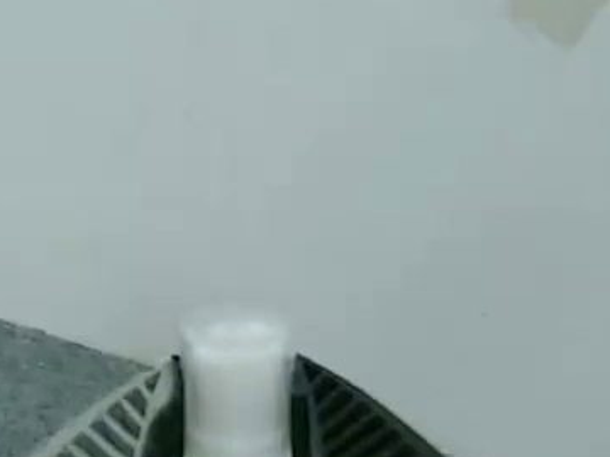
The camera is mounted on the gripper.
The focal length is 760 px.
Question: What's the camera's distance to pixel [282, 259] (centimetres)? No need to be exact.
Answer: 57

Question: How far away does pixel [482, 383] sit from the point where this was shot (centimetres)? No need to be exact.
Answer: 62

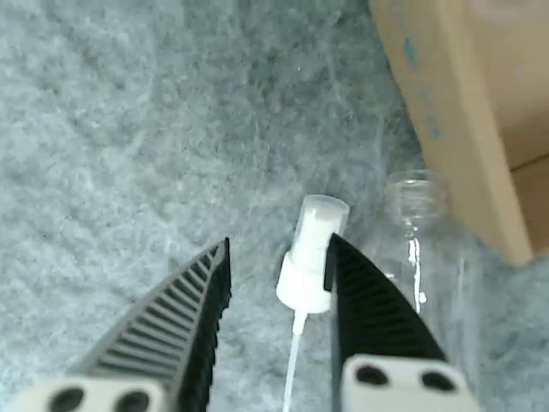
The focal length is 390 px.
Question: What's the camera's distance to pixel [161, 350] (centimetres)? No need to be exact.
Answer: 9

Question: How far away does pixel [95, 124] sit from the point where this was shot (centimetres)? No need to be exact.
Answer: 14

